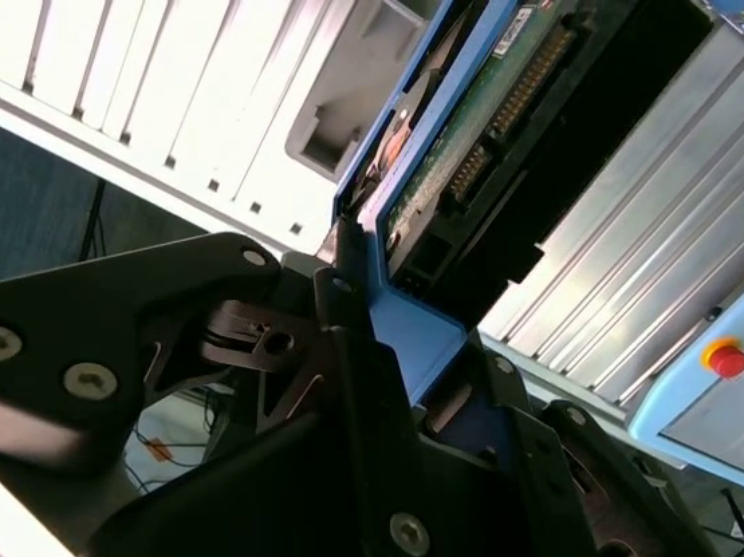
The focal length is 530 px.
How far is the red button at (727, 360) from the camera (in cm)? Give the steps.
Physical span ≈ 3.0 cm
Edge pixels: (716, 349), (740, 373)
Span in the image = sqrt((740 - 716)^2 + (373 - 349)^2) = 34 px
Distance from the camera = focal length * physical span / span in the image = 530 * 3.0 / 34 = 46.8 cm
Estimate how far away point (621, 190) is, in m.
0.46
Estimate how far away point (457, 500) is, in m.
0.08
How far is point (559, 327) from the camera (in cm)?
53.0
